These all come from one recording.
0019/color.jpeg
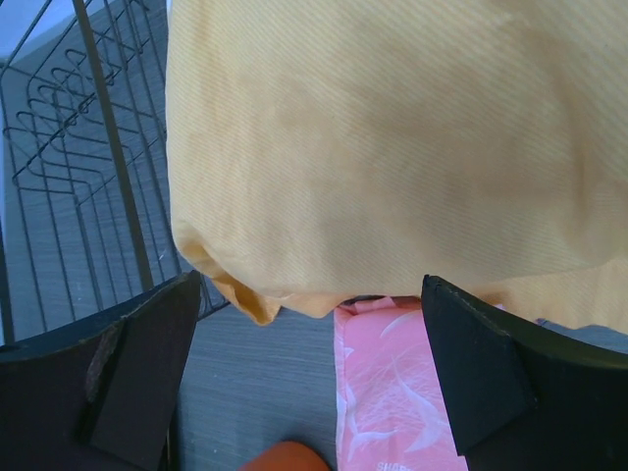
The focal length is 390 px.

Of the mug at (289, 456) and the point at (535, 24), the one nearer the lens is the point at (535, 24).
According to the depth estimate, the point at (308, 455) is 31 centimetres from the camera.
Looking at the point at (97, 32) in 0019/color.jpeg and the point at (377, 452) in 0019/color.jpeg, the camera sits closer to the point at (377, 452) in 0019/color.jpeg.
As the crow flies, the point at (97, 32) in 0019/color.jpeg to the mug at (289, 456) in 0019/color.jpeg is 54 centimetres.
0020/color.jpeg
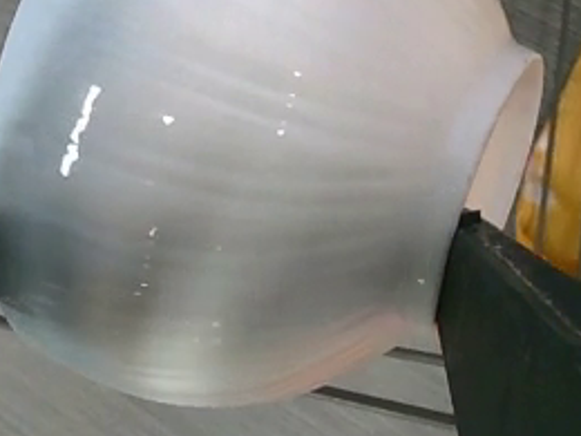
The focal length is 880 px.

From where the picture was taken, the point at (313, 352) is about 14 centimetres away.
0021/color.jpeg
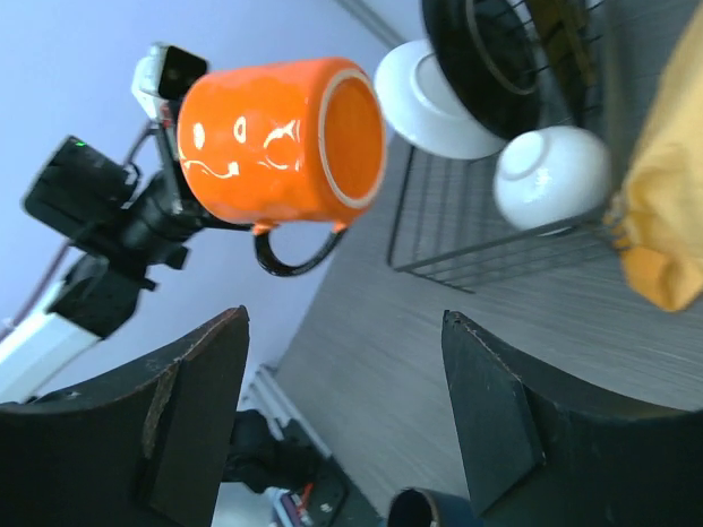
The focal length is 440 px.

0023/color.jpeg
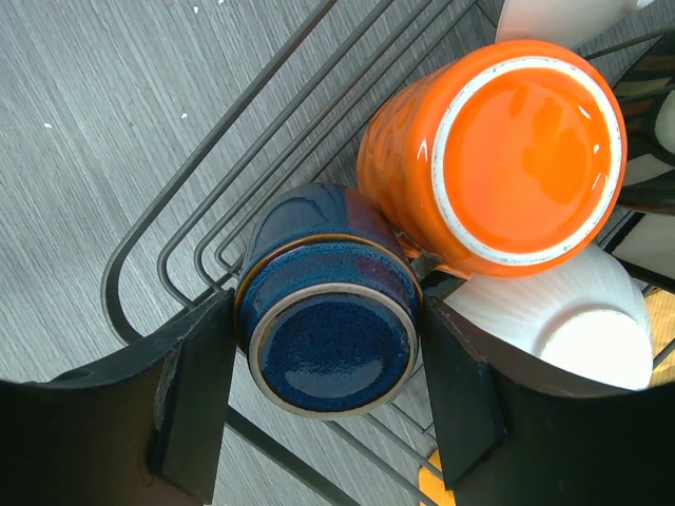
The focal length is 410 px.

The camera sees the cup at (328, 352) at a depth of 12 centimetres.
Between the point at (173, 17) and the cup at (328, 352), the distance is 20 centimetres.
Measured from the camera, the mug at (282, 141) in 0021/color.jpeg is 20 centimetres away.
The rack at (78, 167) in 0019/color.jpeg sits 52 centimetres from the camera.
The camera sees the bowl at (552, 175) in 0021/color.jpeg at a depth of 41 centimetres.
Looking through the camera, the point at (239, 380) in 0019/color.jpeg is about 37 centimetres away.
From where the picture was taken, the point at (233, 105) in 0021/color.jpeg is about 21 centimetres away.
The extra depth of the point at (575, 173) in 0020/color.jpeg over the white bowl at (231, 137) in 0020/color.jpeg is 21 centimetres.
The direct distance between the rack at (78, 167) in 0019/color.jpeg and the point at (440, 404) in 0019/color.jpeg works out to 53 centimetres.
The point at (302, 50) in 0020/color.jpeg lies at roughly 12 centimetres from the camera.
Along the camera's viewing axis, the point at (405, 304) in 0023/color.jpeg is 12 centimetres out.
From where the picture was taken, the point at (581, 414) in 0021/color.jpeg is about 6 centimetres away.
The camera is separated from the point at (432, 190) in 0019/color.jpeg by 18 centimetres.
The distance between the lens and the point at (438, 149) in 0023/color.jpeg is 13 centimetres.
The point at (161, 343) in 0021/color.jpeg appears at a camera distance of 81 centimetres.
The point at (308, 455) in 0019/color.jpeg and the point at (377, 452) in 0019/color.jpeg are 8 centimetres apart.
